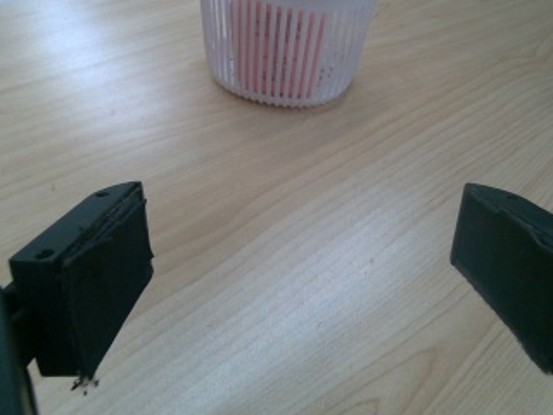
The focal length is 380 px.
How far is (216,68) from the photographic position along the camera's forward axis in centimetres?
29.4

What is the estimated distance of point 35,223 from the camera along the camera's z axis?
0.723 feet

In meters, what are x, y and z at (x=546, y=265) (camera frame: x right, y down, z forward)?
(0.051, 0.011, 0.070)

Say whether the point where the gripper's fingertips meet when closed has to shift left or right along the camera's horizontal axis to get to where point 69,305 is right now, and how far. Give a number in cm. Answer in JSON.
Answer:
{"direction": "left", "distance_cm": 4.7}

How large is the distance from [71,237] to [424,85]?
329 mm

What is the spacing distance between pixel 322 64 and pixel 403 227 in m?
0.126

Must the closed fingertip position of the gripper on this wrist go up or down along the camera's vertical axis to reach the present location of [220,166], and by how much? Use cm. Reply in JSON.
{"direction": "up", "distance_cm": 3.0}

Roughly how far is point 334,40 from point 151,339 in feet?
0.695

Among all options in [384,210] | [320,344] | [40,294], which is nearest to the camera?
[40,294]

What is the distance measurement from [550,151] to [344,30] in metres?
0.183

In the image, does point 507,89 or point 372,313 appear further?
point 507,89

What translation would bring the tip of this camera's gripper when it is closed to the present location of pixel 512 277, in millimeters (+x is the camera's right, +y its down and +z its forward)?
(40, 13, -32)

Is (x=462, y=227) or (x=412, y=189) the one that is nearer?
(x=462, y=227)

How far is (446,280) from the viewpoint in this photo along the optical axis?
209 millimetres

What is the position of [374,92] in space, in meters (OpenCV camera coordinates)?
(0.083, -0.098, 0.318)

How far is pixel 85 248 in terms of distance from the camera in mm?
72

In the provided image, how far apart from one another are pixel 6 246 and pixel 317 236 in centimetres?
17.7

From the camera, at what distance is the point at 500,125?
29.9 cm

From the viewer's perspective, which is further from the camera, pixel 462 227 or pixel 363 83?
pixel 363 83

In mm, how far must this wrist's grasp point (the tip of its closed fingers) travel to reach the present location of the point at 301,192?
134

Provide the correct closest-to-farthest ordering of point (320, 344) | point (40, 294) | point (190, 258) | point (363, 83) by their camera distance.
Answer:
point (40, 294) < point (320, 344) < point (190, 258) < point (363, 83)

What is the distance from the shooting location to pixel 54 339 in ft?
0.223

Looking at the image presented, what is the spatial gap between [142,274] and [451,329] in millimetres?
164

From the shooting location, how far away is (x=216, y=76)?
0.986 feet

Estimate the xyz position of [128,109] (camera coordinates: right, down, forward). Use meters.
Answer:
(-0.114, -0.075, 0.290)

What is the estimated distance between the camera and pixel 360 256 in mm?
216

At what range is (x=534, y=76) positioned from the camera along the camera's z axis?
13.66 inches
